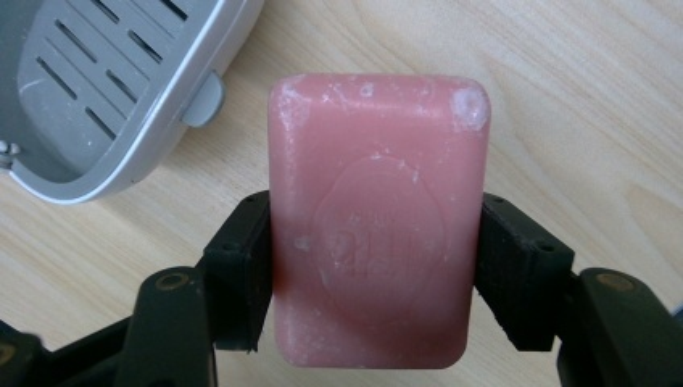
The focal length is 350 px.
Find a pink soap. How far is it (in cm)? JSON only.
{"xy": [377, 137], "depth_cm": 7.7}
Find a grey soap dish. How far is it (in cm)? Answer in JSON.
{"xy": [115, 63], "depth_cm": 12.4}
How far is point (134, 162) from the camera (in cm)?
11.2
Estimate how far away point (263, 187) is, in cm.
16.6
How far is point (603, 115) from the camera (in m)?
0.145
